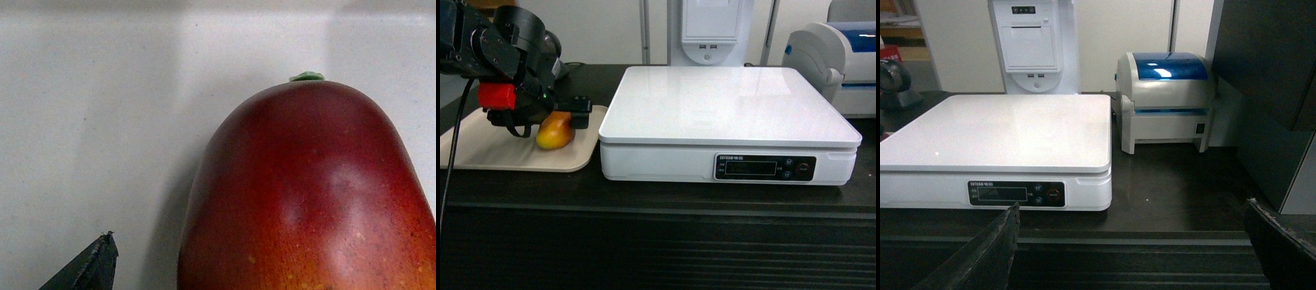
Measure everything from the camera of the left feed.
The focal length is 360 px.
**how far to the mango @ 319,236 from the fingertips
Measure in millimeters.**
37mm

